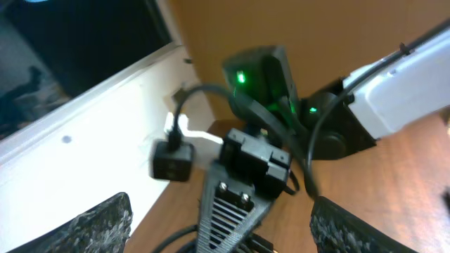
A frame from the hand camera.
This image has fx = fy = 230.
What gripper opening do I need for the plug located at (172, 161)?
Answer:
4.0 cm
